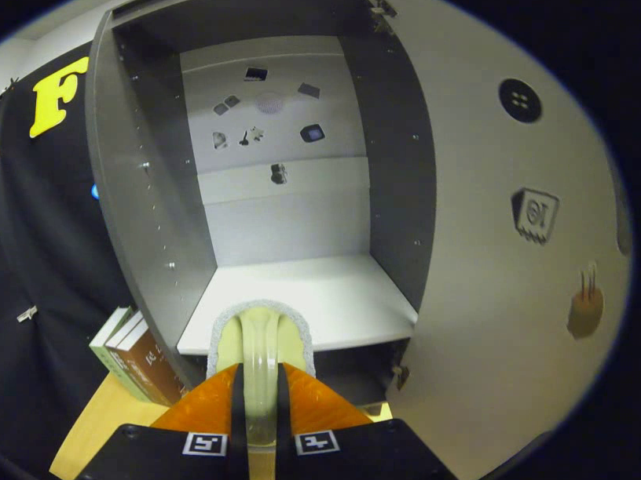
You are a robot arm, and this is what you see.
depth of the back panel near (274,127)	48.5 cm
the spot at (181,332) distance from lens	31.7 cm
depth to the spot at (102,350)	31.5 cm
closest between the spot at (410,135) and the spot at (327,372)	the spot at (410,135)
range offset the spot at (57,165) behind the spot at (459,183)	11.4 cm
